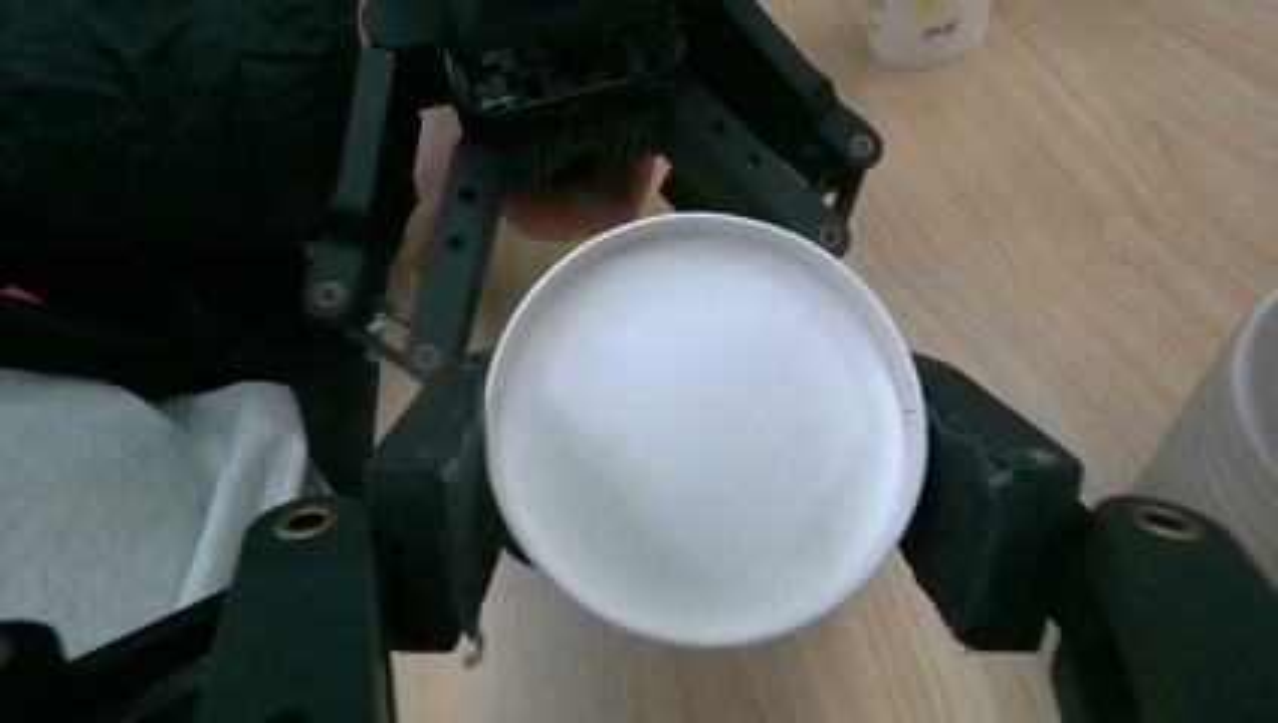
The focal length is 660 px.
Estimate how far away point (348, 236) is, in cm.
13.6
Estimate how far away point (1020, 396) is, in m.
0.21
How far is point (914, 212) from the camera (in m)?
0.27
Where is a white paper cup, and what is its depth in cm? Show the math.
Pixel: (703, 414)
Edge pixels: (486, 430), (923, 430)
Apparent span = 923 − 486 = 437 px
True span ≈ 5.4 cm
Depth = focal length × true span ÷ apparent span = 660 × 5.4 ÷ 437 = 8.2 cm
